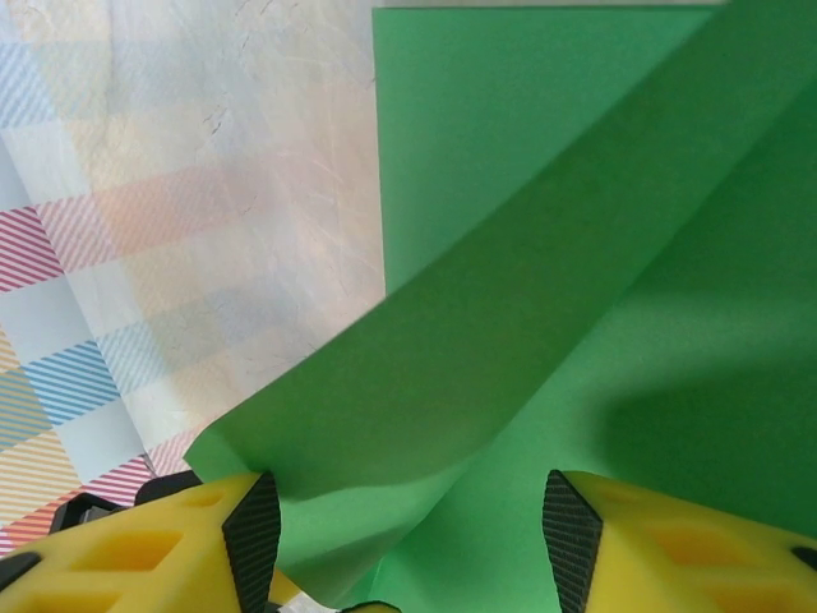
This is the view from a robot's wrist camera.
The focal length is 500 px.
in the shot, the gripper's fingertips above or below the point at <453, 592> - Above.
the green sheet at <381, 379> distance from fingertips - 2.7 centimeters.
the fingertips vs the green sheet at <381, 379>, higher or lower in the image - Lower.
